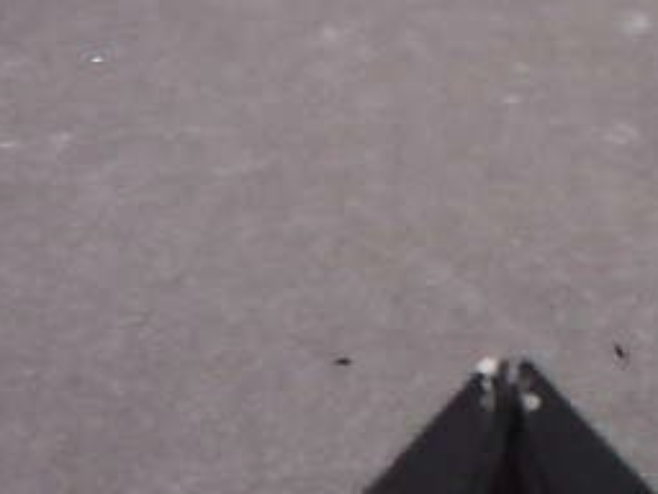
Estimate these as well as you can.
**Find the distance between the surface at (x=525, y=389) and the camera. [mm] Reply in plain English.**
Measured from the camera, the surface at (x=525, y=389) is 122 millimeters away.

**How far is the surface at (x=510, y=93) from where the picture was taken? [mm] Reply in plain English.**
The surface at (x=510, y=93) has a depth from the camera of 417 millimeters.

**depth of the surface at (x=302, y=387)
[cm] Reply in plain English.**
The z-distance from the camera to the surface at (x=302, y=387) is 30.5 centimeters.

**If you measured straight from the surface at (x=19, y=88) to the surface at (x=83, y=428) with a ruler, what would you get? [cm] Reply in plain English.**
Measured in 3D, the distance from the surface at (x=19, y=88) to the surface at (x=83, y=428) is 18.3 centimeters.

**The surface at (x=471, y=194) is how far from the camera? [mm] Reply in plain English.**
From where the picture was taken, the surface at (x=471, y=194) is about 367 millimeters away.

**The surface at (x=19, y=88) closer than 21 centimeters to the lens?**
No.

